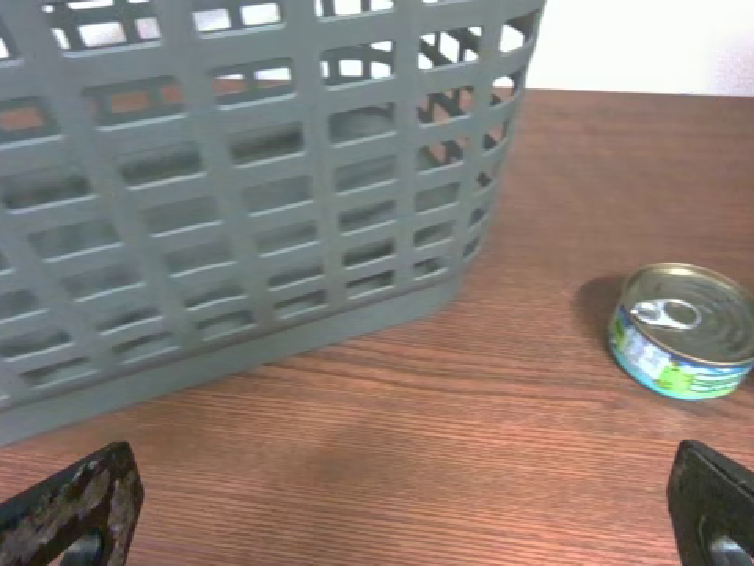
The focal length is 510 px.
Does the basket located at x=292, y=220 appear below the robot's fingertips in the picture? No.
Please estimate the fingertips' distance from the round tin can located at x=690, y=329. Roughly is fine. Close to 0.23 m.
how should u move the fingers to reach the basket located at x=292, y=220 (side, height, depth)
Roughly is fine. Roughly 0.05 m to the left, 0.01 m up and 0.13 m forward.
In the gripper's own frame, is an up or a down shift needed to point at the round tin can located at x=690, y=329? In the tool frame, pointing straight at the round tin can located at x=690, y=329 requires the gripper to move down.
